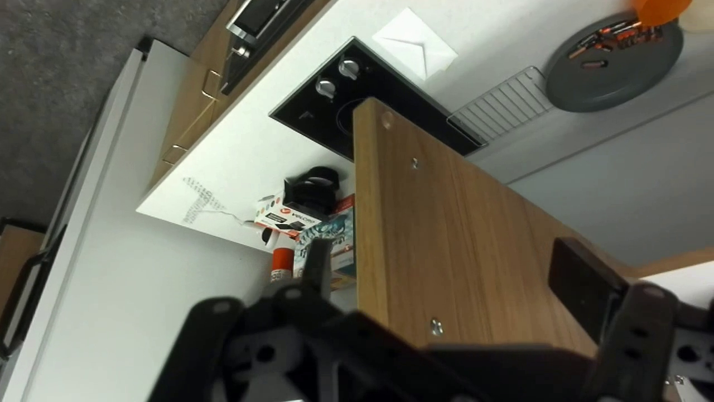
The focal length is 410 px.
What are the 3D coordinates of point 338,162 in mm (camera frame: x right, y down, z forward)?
(-54, -108, 1120)

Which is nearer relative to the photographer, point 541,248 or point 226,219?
point 541,248

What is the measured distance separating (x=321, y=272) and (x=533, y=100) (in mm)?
926

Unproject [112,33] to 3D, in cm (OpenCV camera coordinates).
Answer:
(-109.2, -74.5, 181.9)

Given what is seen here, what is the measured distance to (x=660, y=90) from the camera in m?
0.876

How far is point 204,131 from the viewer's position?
1110 millimetres

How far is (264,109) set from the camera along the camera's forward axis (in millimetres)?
954

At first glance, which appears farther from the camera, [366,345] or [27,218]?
[27,218]

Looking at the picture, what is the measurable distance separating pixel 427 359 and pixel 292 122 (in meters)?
0.936

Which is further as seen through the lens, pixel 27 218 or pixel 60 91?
pixel 27 218

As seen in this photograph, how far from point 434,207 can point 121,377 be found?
1.338m

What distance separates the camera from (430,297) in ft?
0.688

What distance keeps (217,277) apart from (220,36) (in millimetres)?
868

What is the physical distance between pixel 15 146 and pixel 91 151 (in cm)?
125.3

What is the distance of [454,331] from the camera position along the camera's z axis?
0.692 ft

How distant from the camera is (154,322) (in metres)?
1.322

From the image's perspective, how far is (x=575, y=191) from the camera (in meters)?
0.931

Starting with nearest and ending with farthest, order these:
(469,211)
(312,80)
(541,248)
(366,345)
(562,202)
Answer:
(366,345), (469,211), (541,248), (312,80), (562,202)

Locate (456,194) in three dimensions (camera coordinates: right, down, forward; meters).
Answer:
(0.066, -0.005, 0.277)

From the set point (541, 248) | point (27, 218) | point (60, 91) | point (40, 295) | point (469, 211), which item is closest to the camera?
point (469, 211)

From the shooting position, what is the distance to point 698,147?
2.633 feet

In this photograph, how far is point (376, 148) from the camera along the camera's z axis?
23.8cm

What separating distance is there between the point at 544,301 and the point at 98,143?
1630 mm
